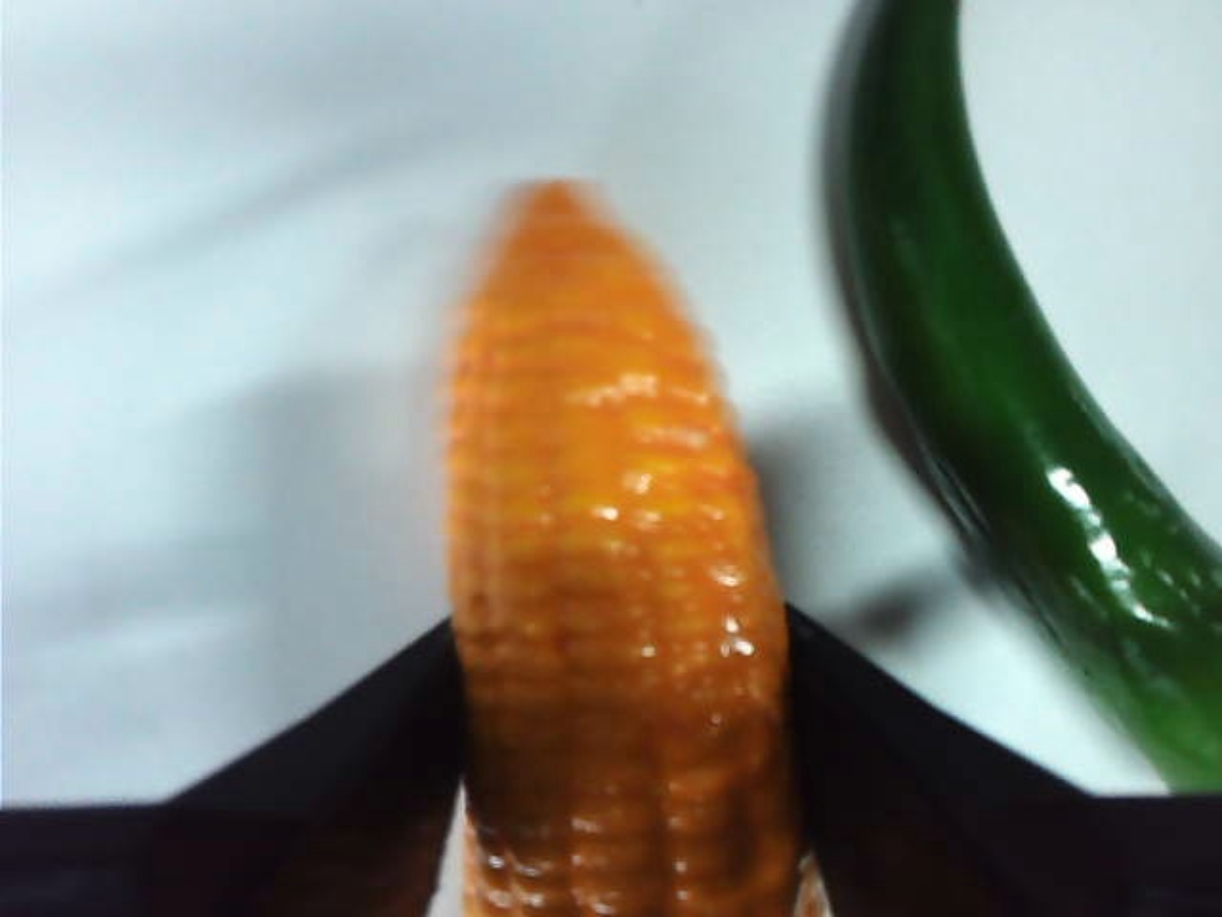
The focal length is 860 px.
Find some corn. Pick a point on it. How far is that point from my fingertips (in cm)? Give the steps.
Where the fingertips would meet: pixel (625, 635), depth ≈ 13.3 cm
Corn: pixel (611, 574), depth ≈ 9.7 cm
Ahead = object depth − fingertip depth = 9.7 − 13.3 = -3.6 cm
Right of the fingertips ≈ -0.1 cm
Down from the fingertips ≈ -1.4 cm
Total distance = √(ahead² + right² + down²) = √((-3.6)² + (-0.1)² + (-1.4)²) = 3.9 cm
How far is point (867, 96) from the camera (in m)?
0.136
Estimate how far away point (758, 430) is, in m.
0.145
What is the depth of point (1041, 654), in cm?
15.2
